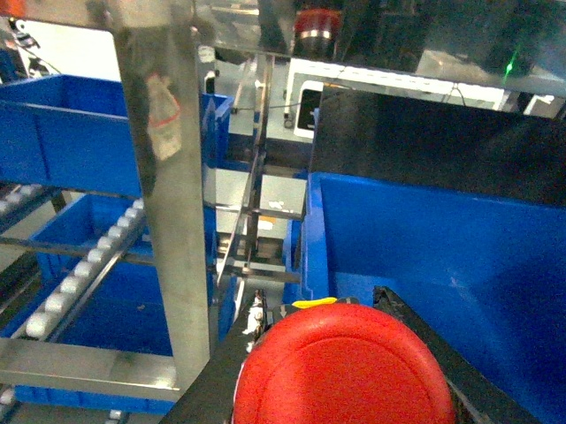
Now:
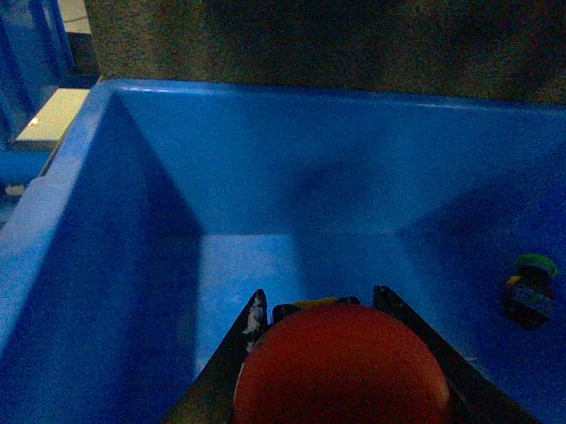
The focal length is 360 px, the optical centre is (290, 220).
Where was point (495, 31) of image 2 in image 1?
[538, 161]
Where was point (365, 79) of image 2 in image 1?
[456, 183]
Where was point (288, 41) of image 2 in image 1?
[414, 159]
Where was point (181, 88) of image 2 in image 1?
[353, 179]
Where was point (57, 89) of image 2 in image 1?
[216, 169]
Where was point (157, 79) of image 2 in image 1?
[339, 174]
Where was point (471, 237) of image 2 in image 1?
[528, 299]
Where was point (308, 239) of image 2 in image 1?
[405, 283]
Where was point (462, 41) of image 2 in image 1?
[517, 165]
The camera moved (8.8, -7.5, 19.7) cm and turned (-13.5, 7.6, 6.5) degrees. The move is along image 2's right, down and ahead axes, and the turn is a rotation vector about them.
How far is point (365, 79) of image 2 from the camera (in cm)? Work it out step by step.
Same point in image 1: (456, 183)
Lens distortion: small
Corrected for the turn = (456, 183) rotated by (13.5, -7.6, -6.5) degrees = (399, 81)
Parallax in x = 399 - 365 = 34 px
Pixels from centre = 399 - 290 = 109 px
Depth = (focal length · move right - pixels from centre · move ahead) / parallax = (360 · 8.8 - 109 · 19.7) / 34 = (3168 - 2147.3) / 34 = 1020.7 / 34 = 30.0 cm
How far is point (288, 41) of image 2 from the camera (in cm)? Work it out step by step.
Same point in image 1: (414, 159)
Lens distortion: small
Corrected for the turn = (414, 159) rotated by (13.5, -7.6, -6.5) degrees = (357, 58)
Parallax in x = 357 - 288 = 69 px
Pixels from centre = 357 - 290 = 67 px
Depth = (focal length · move right - pixels from centre · move ahead) / parallax = (360 · 8.8 - 67 · 19.7) / 69 = (3168 - 1319.9) / 69 = 1848.1 / 69 = 26.8 cm
